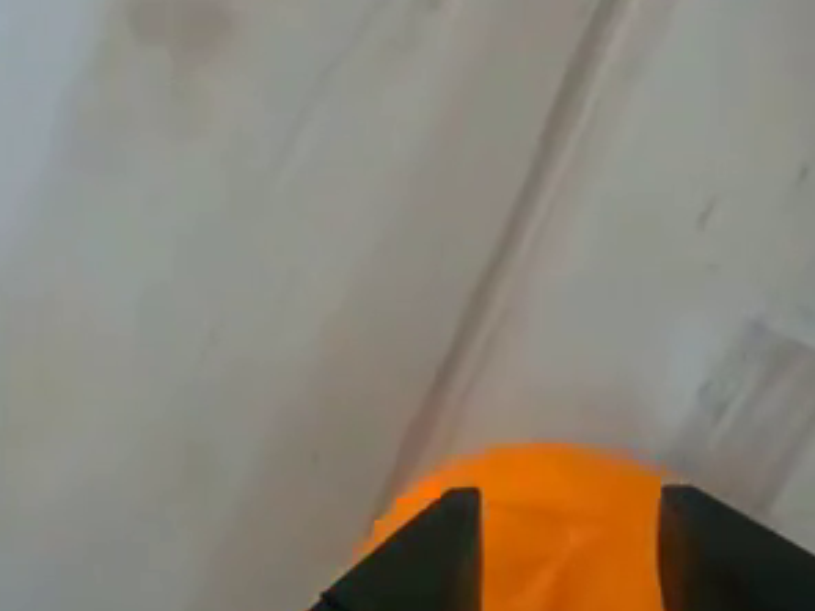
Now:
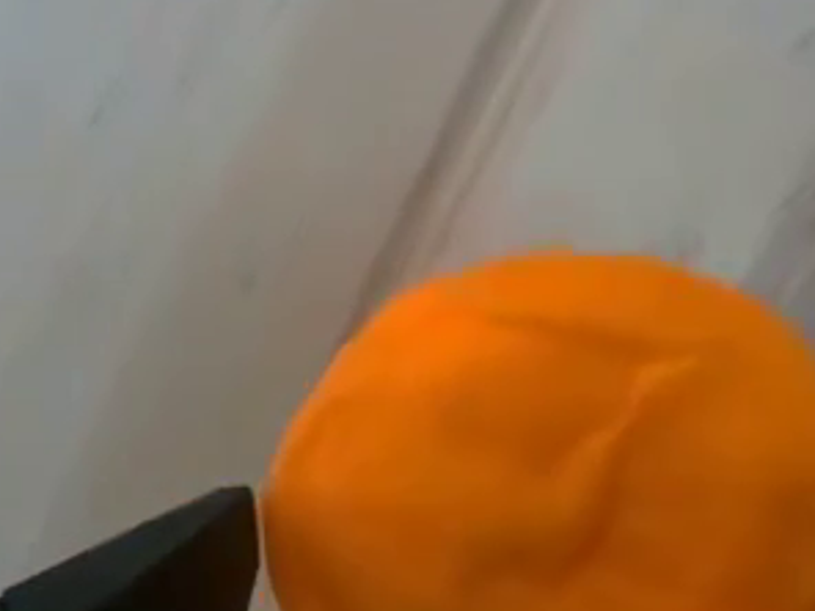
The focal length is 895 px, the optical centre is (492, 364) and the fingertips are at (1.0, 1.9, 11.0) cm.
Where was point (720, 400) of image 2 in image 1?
[620, 552]
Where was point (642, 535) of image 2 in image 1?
out of view
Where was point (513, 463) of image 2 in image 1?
[493, 593]
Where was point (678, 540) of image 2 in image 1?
out of view
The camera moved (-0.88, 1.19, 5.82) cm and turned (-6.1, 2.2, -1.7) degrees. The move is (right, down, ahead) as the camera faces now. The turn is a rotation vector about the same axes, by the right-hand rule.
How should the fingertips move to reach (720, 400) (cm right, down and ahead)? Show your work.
Same point in image 1: (620, 552)
Lens distortion: small
Without the rotation = (620, 552) rotated by (6.1, -2.2, 1.7) degrees = (579, 457)
Disparity in x = 579 − 720 = -141 px
Pixels from centre = 579 − 492 = 87 px
Depth = (focal length × move right − pixels from centre × move ahead) ÷ disparity = (895 × (-0.88) − 87 × 5.82) ÷ (-141) = (-787.6 − 506.34) ÷ (-141) = -1293.94 ÷ (-141) = 9.2 cm
Right of the camera = (x − centre x) × depth ÷ focal length = (720 − 492) × 9.2 ÷ 895 = 2.3 cm
Down from the camera = (y − centre y) × depth ÷ focal length = (400 − 364) × 9.2 ÷ 895 = 0.4 cm
From the fingertips = (right, down, depth) − fingertips = (2.3, 0.4, 9.2) − (1.0, 1.9, 11.0) = (1.3, -1.5, -1.8) cm
Between the fingers? no
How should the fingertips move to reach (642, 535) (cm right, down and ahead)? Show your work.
Same point in image 1: out of view, so can't triangulate
Estimated depth ≈ 9.7 cm
Right of the camera = (x − centre x) × depth ÷ focal length = (642 − 492) × 9.7 ÷ 895 = 1.6 cm
Down from the camera = (y − centre y) × depth ÷ focal length = (535 − 364) × 9.7 ÷ 895 = 1.9 cm
From the fingertips = (right, down, depth) − fingertips = (1.6, 1.9, 9.7) − (1.0, 1.9, 11.0) = (0.6, 0.0, -1.3) cm
Between the fingers? yes
